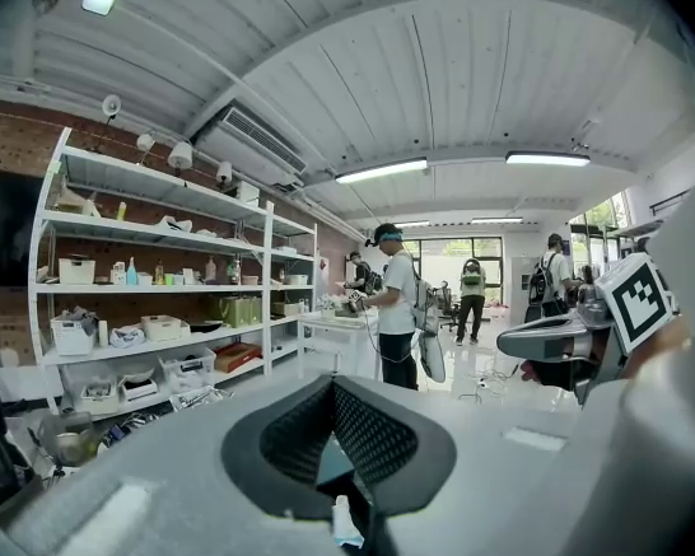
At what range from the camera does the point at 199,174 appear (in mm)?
1678

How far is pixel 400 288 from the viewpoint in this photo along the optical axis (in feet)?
4.21

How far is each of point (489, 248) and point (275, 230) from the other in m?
5.61

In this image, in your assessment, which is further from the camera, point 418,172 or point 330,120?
point 418,172

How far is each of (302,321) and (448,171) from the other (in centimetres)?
308.6

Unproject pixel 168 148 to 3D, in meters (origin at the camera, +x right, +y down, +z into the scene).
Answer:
(-1.825, -1.403, 1.291)

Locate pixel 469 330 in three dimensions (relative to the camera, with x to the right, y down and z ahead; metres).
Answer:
(2.681, 1.119, 3.841)

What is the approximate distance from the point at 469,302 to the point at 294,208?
11.404ft

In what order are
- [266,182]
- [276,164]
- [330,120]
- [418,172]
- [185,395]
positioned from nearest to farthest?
[185,395] → [330,120] → [276,164] → [266,182] → [418,172]

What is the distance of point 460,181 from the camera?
9.676ft

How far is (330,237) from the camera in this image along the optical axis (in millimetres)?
4557

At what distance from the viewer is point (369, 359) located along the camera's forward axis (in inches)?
99.39

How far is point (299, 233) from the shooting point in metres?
2.84

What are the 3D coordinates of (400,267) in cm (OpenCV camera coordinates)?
(36.1, -7.0, 130.6)

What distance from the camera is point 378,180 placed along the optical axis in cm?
313.2

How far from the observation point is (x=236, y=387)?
1.51 m

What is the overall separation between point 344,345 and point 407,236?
15.922 ft

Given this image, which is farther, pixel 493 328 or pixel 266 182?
pixel 493 328

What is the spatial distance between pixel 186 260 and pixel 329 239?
10.657 feet

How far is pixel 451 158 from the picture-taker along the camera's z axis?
82.38 inches

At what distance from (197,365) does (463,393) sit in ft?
7.69

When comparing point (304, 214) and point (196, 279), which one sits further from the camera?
point (304, 214)

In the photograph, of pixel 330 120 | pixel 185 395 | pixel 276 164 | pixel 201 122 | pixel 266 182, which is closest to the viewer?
pixel 185 395
